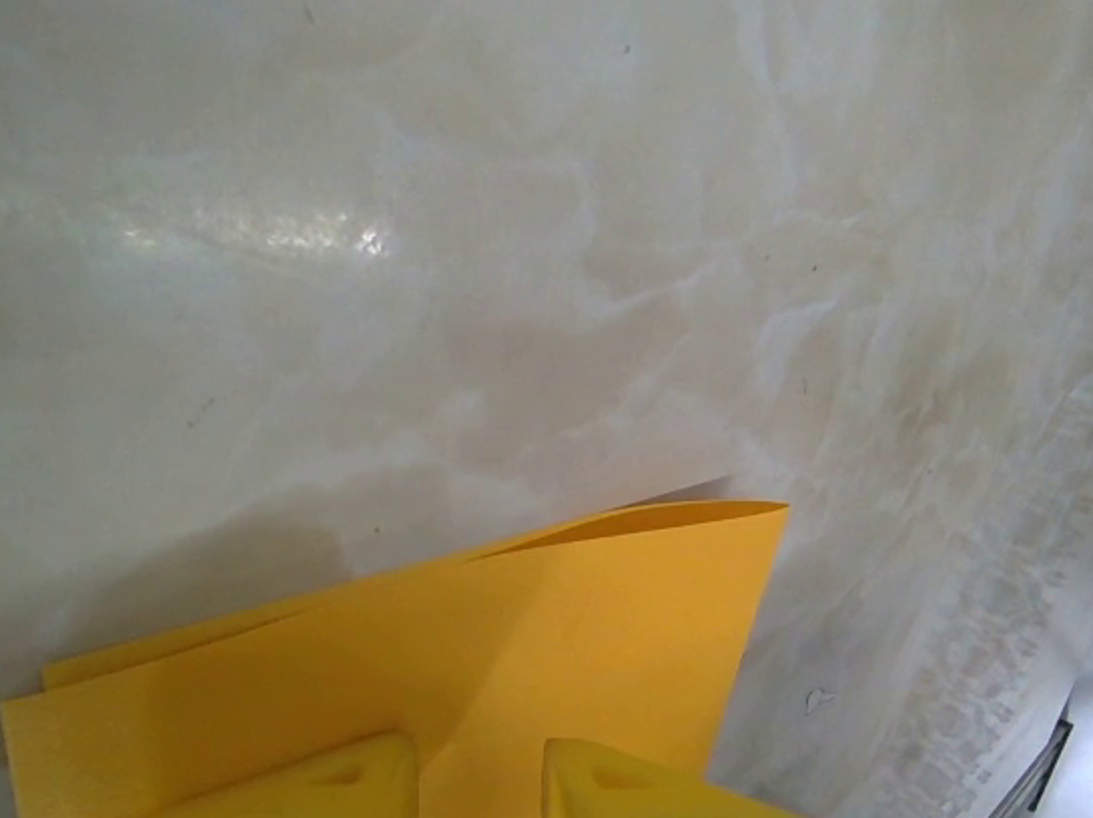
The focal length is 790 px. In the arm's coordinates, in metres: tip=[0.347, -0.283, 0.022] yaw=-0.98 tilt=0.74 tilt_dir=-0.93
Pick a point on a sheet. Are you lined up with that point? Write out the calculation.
Sheet: at (604, 622)
Spot straight below the gripper: (460, 762)
Error right in the picture ~ 0.023 m
Error up in the picture ~ 0.011 m
Picture right, in the arm's axes = (cos(yaw), sin(yaw)) = (cos(-0.98), sin(-0.98)) = (0.557, -0.830)
Picture up, in the arm's axes = (-sin(yaw), cos(yaw)) = (0.830, 0.557)
Move = error right * picture right + error up * picture up = 0.023 * (0.557, -0.830) + 0.011 * (0.830, 0.557) = (0.022, -0.013) m
New position = tip + move = (0.347, -0.283) + (0.022, -0.013) = (0.369, -0.296) m
Distance to move = sqrt(0.022**2 + (-0.013)**2) = 0.026 m
Lined up (within 0.02 m)? 0.026 >= 0.02, so no
